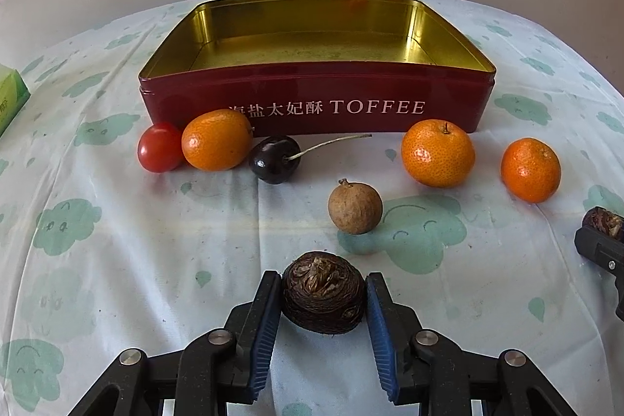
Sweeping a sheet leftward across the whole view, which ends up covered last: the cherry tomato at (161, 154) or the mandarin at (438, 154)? the cherry tomato
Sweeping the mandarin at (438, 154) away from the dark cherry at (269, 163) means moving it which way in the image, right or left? right
